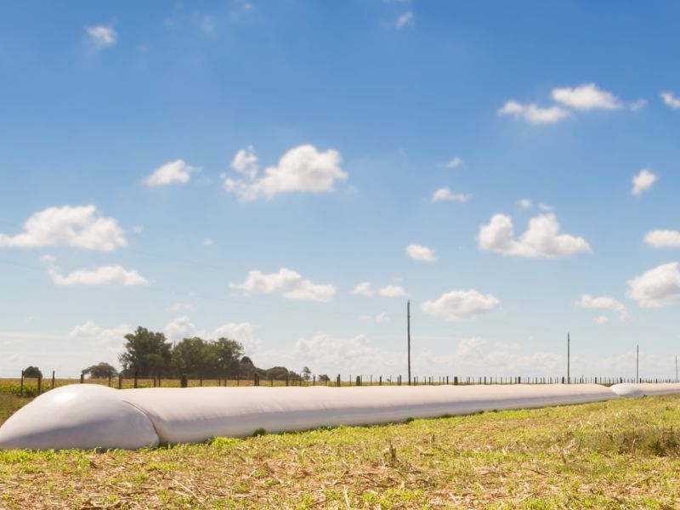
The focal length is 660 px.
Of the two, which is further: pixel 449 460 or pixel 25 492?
pixel 449 460

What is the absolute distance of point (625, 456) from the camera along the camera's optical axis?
16141mm

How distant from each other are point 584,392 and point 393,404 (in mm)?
28545

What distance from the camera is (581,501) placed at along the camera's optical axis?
1170 cm

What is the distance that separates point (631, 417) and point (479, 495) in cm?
1511

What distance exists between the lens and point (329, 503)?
11445 millimetres

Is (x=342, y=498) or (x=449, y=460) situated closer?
(x=342, y=498)

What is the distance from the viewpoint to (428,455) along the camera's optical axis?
1642cm

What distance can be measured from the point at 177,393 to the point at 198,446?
3151mm

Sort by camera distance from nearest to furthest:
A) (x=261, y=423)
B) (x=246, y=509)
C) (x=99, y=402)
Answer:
(x=246, y=509) → (x=99, y=402) → (x=261, y=423)

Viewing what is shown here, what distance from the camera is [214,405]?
770 inches

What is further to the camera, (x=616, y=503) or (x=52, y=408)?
(x=52, y=408)

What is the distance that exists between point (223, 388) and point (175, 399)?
3.16 metres

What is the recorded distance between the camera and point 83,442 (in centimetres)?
1573

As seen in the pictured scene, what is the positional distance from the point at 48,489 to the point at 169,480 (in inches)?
84.5

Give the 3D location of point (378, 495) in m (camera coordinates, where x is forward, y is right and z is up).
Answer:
(12.00, 0.70, -4.38)

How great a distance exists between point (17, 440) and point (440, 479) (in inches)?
393

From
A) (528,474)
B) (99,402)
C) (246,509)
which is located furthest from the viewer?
(99,402)

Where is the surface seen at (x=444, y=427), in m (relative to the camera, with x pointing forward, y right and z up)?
(24.23, 3.82, -6.35)

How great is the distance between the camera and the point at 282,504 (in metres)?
11.4

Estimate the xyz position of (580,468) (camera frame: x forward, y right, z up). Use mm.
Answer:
(14234, 5193, -4607)

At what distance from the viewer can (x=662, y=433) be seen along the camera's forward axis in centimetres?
1762

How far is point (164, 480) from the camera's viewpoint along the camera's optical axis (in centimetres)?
1271
